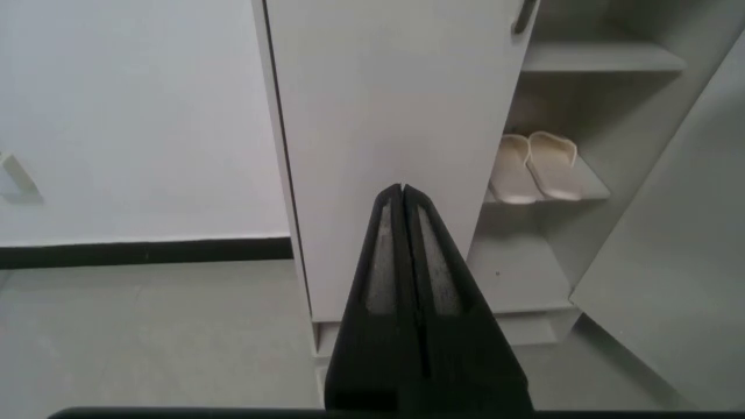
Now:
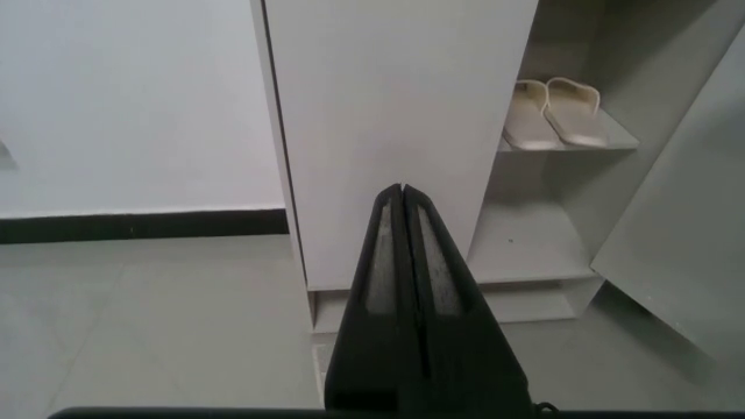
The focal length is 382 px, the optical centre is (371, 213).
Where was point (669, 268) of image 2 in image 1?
[636, 307]
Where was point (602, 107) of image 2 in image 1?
[580, 155]
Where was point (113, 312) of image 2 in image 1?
[130, 336]
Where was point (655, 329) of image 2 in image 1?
[631, 354]
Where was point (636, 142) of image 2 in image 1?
[607, 193]
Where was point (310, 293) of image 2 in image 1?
[313, 322]
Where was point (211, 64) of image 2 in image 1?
[224, 114]
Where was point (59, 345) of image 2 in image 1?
[82, 367]
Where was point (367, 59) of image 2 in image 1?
[367, 143]
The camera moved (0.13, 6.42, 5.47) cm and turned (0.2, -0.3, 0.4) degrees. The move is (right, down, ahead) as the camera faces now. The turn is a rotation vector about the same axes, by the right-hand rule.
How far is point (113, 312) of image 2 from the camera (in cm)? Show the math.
Same point in image 1: (130, 336)
Lens distortion: small
Without the rotation = (130, 336) rotated by (-0.2, 0.3, -0.4) degrees = (133, 339)
Disparity in y = 339 - 312 = 27 px
Pixels from centre = 339 - 213 = 126 px
Depth = (focal length · move down - pixels from centre · move ahead) / disparity = (382 · 6.42 - 126 · 5.47) / 27 = (2452.44 - 689.22) / 27 = 1763.22 / 27 = 65.3 cm
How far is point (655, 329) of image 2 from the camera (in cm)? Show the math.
Same point in image 1: (631, 354)
Lens distortion: small
Without the rotation = (631, 354) rotated by (-0.2, 0.3, -0.4) degrees = (635, 354)
Disparity in y = 354 - 329 = 25 px
Pixels from centre = 354 - 213 = 141 px
Depth = (focal length · move down - pixels from centre · move ahead) / disparity = (382 · 6.42 - 141 · 5.47) / 25 = (2452.44 - 771.27) / 25 = 1681.17 / 25 = 67.2 cm
